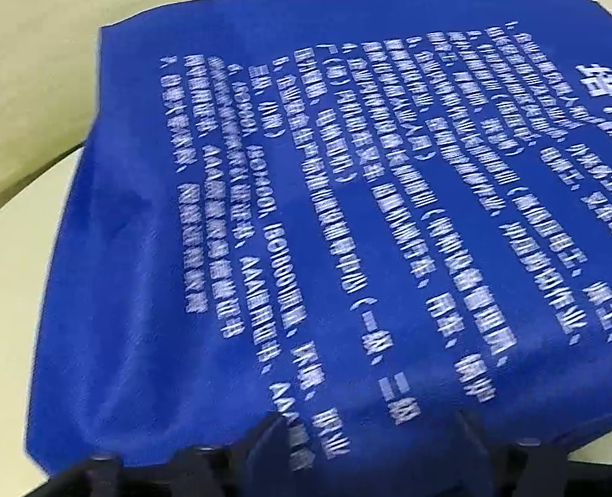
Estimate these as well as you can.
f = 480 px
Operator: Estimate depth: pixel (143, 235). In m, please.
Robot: About 0.212 m.
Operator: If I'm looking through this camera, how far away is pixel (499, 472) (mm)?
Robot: About 81 mm.
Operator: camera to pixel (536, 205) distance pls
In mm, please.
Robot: About 185 mm.
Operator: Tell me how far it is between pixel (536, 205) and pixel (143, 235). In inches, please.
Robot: About 6.8 in.
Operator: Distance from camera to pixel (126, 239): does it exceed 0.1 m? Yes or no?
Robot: Yes.
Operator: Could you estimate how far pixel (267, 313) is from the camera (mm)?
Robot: About 187 mm.
